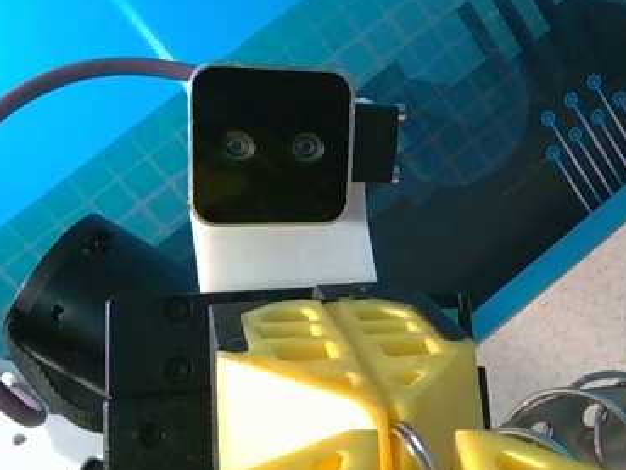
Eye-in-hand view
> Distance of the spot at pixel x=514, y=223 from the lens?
Approximately 31.2 inches.
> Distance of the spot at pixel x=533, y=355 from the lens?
Approximately 25.5 inches.
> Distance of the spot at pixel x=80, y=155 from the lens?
Approximately 27.7 inches.
